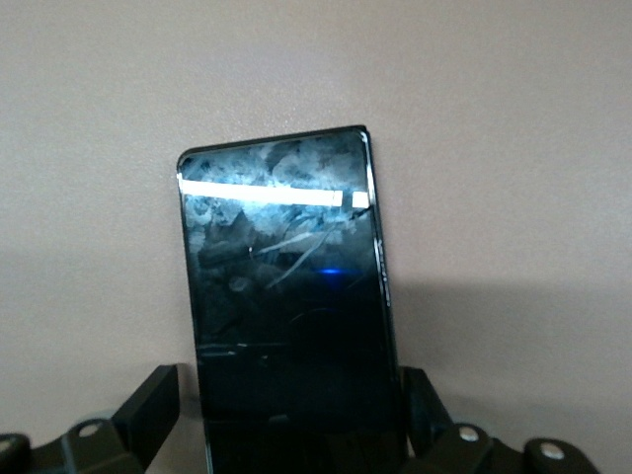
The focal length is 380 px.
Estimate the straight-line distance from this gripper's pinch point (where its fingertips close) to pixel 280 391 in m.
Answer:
0.028

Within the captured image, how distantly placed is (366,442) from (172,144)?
0.134 metres

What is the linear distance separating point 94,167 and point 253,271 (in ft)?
0.260

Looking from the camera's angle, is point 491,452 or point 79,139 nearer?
point 491,452

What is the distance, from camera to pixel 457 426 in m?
0.108

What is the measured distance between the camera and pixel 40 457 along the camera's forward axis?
0.102 meters

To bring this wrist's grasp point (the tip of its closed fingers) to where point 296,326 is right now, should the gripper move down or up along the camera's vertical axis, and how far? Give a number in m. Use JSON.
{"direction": "up", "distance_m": 0.028}

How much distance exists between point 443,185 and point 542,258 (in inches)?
1.83

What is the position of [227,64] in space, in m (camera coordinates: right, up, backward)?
(-0.036, 0.069, -0.151)

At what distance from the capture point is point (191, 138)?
151 millimetres

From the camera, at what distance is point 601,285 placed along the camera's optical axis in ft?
0.470

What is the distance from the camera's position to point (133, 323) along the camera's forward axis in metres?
0.151

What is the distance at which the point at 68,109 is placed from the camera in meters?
0.153

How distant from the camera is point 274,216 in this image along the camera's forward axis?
0.455 ft

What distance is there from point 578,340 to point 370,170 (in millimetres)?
102

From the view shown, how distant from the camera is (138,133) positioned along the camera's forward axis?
0.499 ft

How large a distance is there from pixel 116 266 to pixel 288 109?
0.093 meters

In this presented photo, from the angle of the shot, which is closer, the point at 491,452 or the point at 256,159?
the point at 491,452

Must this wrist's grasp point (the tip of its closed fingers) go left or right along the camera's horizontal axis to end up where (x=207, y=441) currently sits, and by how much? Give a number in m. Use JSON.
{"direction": "left", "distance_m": 0.029}

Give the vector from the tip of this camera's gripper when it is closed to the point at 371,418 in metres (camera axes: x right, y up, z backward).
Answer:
(0.030, -0.004, 0.029)

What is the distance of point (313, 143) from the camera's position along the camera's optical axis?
5.44 inches

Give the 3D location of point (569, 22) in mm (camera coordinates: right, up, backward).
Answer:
(96, 83, -145)

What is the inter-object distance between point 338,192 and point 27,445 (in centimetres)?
11.8

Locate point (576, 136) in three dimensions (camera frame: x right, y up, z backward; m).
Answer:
(0.098, 0.039, -0.144)
